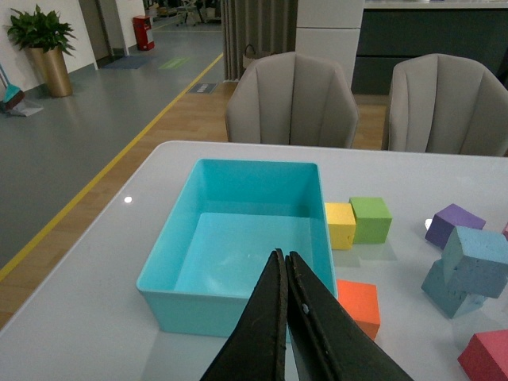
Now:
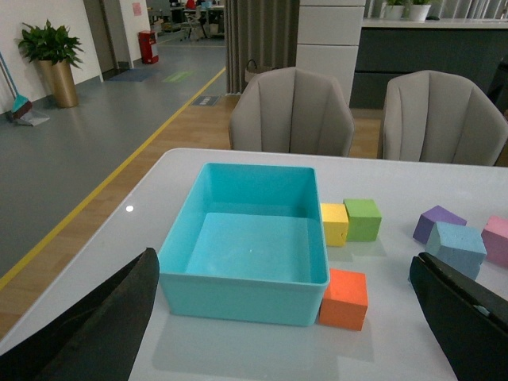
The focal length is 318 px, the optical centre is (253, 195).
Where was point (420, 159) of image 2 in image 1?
[427, 147]
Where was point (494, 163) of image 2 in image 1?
[505, 153]
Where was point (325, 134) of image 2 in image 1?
[328, 124]
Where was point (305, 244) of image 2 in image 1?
[309, 247]
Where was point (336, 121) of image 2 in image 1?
[340, 110]
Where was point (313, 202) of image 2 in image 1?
[317, 201]
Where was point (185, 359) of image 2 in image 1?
out of view
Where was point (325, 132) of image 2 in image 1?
[328, 121]
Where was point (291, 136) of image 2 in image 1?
[291, 125]
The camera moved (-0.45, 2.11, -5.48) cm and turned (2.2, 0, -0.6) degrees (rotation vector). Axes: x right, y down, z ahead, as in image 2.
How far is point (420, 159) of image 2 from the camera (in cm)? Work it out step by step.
Same point in image 1: (427, 147)
Lens distortion: small
Corrected for the turn = (427, 147) rotated by (-2.2, 0, 0.6) degrees = (427, 161)
Disparity in x = 427 − 420 = 7 px, too small to triangulate
Estimated depth ≈ 106.6 cm
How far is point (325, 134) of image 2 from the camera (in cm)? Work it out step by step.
Same point in image 1: (328, 124)
Lens distortion: small
Corrected for the turn = (328, 124) rotated by (-2.2, 0, 0.6) degrees = (328, 137)
Disparity in x = 328 − 325 = 3 px, too small to triangulate
Estimated depth ≈ 102.1 cm
